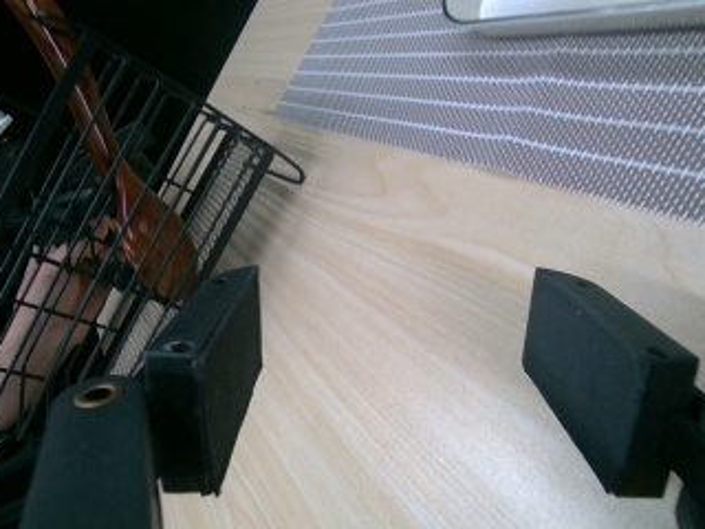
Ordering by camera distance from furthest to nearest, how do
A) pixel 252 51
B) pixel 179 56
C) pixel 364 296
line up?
pixel 179 56 > pixel 252 51 > pixel 364 296

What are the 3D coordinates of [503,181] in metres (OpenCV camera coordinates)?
(0.056, -0.031, 0.180)

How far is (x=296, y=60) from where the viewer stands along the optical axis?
36.5cm

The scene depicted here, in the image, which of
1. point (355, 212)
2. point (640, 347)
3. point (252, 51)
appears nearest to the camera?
point (640, 347)

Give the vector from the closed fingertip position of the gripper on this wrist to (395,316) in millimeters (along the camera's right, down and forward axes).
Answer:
(10, 15, 83)

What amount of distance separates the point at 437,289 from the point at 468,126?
0.239 feet

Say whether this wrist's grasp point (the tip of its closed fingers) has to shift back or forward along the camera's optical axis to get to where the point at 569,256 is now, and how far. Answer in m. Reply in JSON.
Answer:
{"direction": "forward", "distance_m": 0.038}

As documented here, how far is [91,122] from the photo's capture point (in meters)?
0.240

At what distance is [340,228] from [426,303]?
0.076 m

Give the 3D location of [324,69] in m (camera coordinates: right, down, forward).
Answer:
(-0.019, -0.132, 0.324)

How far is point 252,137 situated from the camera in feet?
0.870

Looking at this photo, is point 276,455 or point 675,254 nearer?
point 675,254

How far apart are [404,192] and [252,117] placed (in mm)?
217

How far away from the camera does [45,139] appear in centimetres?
20.9

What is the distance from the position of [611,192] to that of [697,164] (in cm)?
2.3

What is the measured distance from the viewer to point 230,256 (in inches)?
12.83

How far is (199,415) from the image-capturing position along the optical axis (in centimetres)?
6.9

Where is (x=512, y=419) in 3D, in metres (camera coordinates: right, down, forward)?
(0.048, 0.047, 0.145)

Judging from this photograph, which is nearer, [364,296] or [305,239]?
[364,296]

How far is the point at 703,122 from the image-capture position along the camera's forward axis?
136mm

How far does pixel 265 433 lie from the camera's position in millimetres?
228

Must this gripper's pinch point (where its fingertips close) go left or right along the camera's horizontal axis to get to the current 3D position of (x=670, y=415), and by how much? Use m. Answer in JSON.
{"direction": "right", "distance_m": 0.037}

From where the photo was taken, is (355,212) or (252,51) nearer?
(355,212)

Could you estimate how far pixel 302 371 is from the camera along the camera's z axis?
22.5 cm

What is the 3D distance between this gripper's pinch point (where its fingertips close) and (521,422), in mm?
66

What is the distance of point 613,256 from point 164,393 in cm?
12.8

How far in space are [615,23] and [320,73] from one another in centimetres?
20.5
